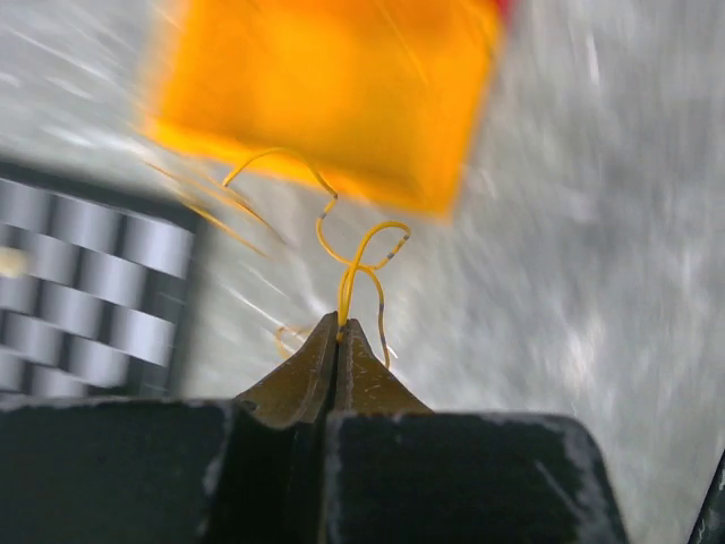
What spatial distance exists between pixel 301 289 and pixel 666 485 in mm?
265

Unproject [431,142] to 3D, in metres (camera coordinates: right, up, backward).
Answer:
(0.040, 0.076, -0.255)

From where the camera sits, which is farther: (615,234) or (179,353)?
(179,353)

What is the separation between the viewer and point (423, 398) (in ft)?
1.004

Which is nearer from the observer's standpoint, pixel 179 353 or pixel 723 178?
pixel 723 178

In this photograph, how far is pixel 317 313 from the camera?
0.325 meters

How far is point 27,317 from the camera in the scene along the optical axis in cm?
38.0

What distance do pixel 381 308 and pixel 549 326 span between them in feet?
0.363

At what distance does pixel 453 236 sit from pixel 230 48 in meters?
0.194

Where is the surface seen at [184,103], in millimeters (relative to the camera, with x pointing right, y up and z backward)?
(-108, 104, -269)

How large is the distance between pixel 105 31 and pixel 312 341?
15.42 inches

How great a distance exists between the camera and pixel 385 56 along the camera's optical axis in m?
0.301

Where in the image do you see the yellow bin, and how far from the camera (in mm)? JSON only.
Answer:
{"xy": [327, 102], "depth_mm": 314}

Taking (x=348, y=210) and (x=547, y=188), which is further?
(x=348, y=210)

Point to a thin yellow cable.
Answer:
(360,247)

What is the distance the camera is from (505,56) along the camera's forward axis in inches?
11.07

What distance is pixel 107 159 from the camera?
374 mm

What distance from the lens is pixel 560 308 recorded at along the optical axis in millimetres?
279

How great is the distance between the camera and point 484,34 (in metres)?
0.247
